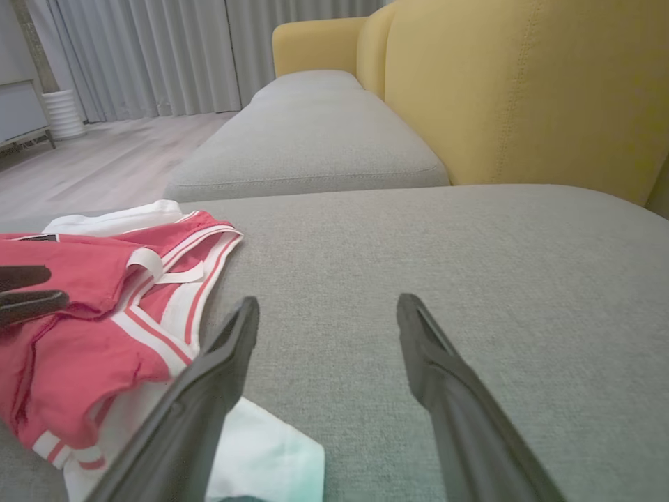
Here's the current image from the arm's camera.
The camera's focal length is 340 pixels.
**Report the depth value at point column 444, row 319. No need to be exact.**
9 inches

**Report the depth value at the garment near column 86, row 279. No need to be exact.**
9 inches

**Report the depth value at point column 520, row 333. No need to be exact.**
8 inches

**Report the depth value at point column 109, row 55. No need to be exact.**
130 inches

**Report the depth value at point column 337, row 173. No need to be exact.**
25 inches

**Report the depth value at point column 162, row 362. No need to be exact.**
6 inches

